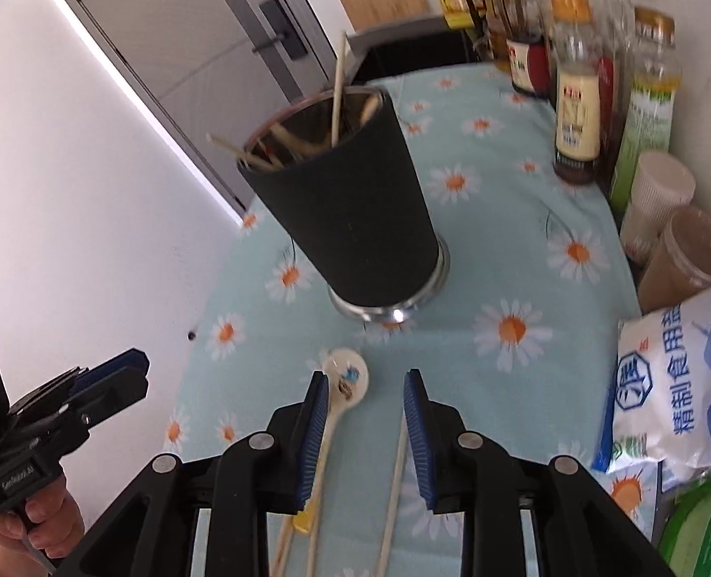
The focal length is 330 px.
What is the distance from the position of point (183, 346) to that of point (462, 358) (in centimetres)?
156.6

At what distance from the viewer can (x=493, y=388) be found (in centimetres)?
21.0

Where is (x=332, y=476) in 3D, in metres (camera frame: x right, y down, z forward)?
(-0.018, 0.144, 0.218)

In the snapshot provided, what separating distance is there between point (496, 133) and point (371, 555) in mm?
468

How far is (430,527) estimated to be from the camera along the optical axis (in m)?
0.172

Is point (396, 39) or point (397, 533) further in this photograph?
point (396, 39)

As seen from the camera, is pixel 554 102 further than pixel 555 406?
Yes

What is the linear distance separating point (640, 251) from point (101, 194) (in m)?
1.606

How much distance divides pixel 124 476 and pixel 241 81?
1784 mm

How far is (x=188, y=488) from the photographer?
0.064 metres

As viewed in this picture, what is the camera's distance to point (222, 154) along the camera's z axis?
1426mm

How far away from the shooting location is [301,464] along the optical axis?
73 millimetres

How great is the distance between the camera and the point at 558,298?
8.81 inches

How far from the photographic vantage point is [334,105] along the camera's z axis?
206 mm

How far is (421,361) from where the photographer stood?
244 mm

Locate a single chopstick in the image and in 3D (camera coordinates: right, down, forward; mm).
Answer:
(391, 500), at (25, 149, 193)

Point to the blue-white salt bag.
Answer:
(695,389)

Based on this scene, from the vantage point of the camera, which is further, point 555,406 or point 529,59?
point 529,59

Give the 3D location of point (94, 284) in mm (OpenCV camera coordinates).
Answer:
(-1074, -31, 1014)
